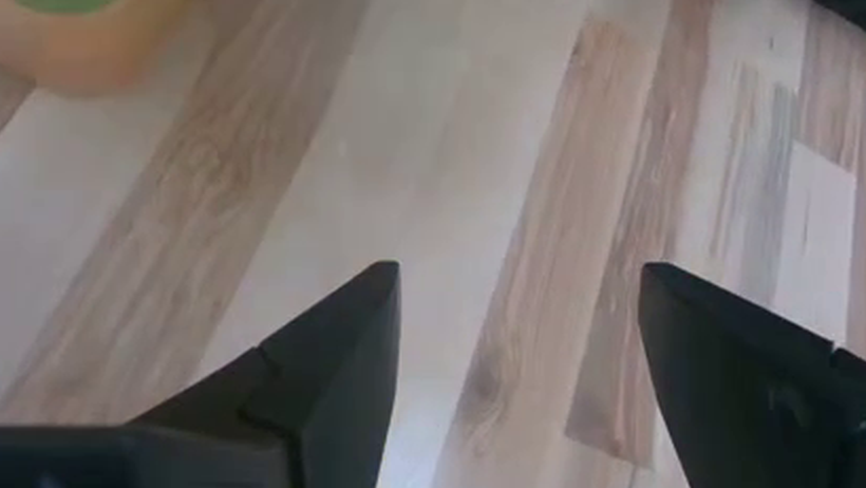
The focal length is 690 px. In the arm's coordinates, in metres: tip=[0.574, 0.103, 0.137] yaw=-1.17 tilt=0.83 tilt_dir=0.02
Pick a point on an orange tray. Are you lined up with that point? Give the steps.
Orange tray: at (96, 26)
Spot straight below the gripper: (327, 372)
Error right in the picture ≈ -0.084 m
Error up in the picture ≈ 0.083 m
Picture right, in the arm's axes = (cos(yaw), sin(yaw)) = (cos(-1.17), sin(-1.17)) = (0.390, -0.921)
Picture up, in the arm's axes = (-sin(yaw), cos(yaw)) = (0.921, 0.390)
Move = error right × picture right + error up × picture up = -0.084 × (0.390, -0.921) + 0.083 × (0.921, 0.390) = (0.044, 0.110) m
Target = tip + move = (0.574, 0.103) + (0.044, 0.110) = (0.618, 0.213) m
Distance to move = √(0.044² + 0.110²) = 0.118 m
Lined up (within 0.02 m)? 0.118 ≥ 0.02, so no
